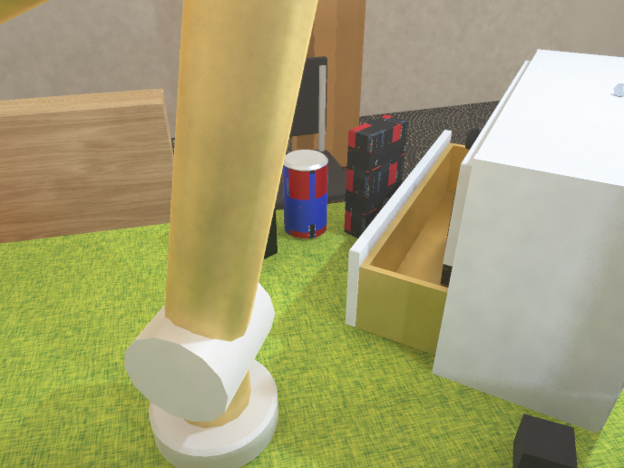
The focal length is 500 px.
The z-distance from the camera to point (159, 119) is 140.4 cm.
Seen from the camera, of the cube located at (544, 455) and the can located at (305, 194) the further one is the can.
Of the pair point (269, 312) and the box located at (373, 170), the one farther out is the box located at (373, 170).
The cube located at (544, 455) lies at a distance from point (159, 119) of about 127.4 cm.
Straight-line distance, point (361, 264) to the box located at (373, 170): 20.1 cm.
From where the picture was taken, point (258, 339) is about 42.6 cm away.
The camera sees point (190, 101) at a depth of 27.5 cm.
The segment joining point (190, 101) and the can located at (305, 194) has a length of 44.0 cm.
